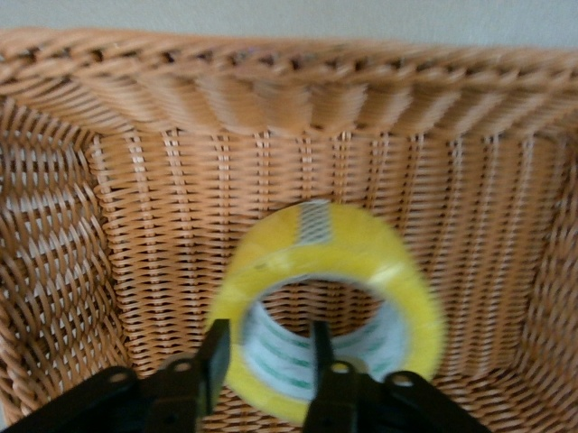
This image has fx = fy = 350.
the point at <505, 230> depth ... 0.219 meters
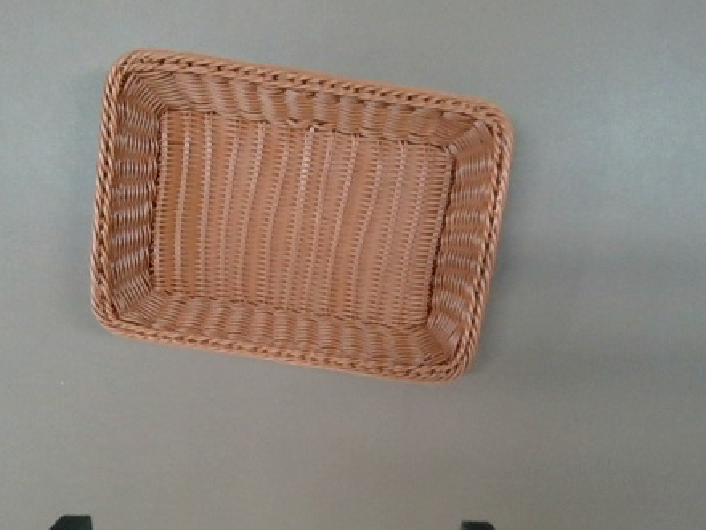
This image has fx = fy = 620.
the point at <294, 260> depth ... 0.595 meters
